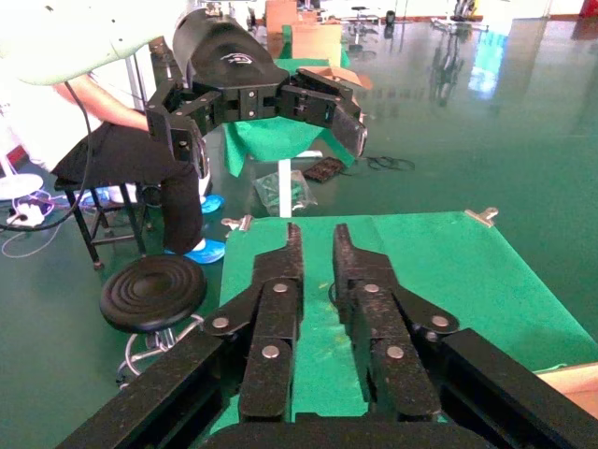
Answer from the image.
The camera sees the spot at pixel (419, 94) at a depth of 4168mm.
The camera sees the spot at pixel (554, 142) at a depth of 3217mm.
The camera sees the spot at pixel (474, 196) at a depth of 2551mm.
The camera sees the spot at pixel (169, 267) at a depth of 1237mm.
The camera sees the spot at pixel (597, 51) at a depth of 5187mm.
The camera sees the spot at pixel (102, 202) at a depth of 2144mm.
